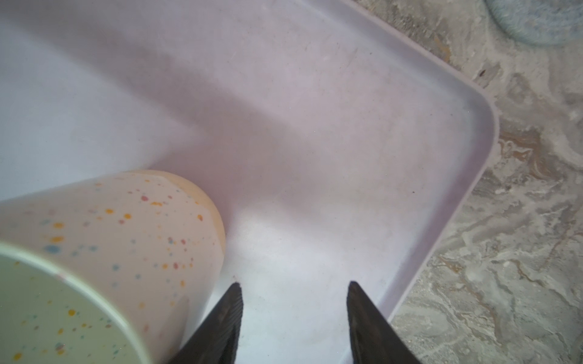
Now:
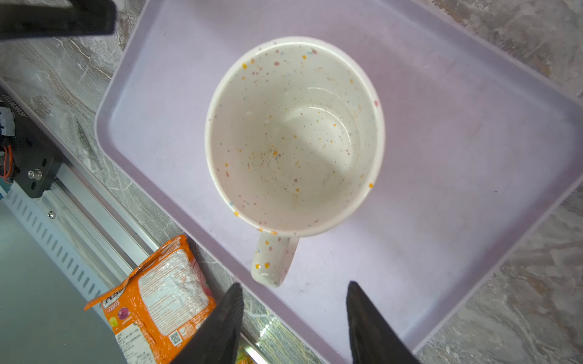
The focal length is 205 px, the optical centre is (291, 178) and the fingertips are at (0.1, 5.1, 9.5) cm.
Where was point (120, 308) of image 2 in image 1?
out of view
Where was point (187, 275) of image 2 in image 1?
out of view
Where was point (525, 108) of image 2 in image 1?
[430, 98]
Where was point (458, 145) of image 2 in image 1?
[372, 150]
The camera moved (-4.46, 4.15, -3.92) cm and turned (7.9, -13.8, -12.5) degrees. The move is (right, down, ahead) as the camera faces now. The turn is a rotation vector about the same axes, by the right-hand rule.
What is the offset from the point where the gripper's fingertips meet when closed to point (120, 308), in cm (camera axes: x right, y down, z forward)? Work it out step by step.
Match in image 1: out of view, so can't triangulate
Depth ≈ 21.7 cm
Right of the camera ≈ -18.2 cm
Down from the camera ≈ 12.9 cm
Offset = (right, down, depth) - fingertips = (-18.2, 12.9, 21.7) - (0.1, 5.1, 9.5) = (-18.3, 7.8, 12.2) cm
Between the fingers? no
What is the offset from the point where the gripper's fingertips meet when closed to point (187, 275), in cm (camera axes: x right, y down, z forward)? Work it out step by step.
Match in image 1: out of view, so can't triangulate
Depth ≈ 20.9 cm
Right of the camera ≈ -10.6 cm
Down from the camera ≈ 9.3 cm
Offset = (right, down, depth) - fingertips = (-10.6, 9.3, 20.9) - (0.1, 5.1, 9.5) = (-10.7, 4.2, 11.4) cm
Between the fingers? no
